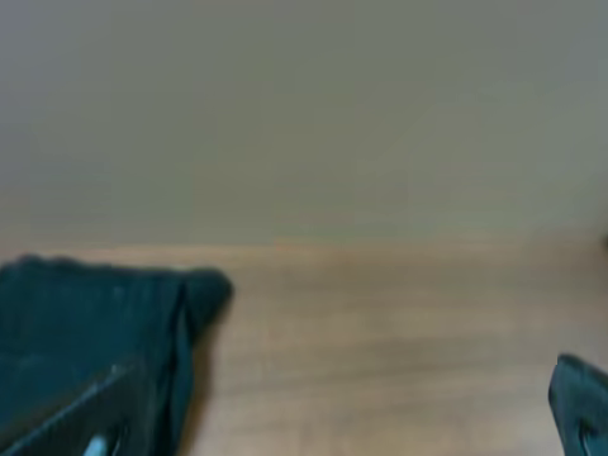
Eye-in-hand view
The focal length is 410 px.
Input: How far is the garment at <63, 318> from me, looking through this camera (centimeters)? Leave out the unit.
Output: 41.9
Input: how much to nudge the hand left or right for the garment at <63, 318>
(Unit: centimeters) Leave out the unit. Positive means right.
Output: -30.0
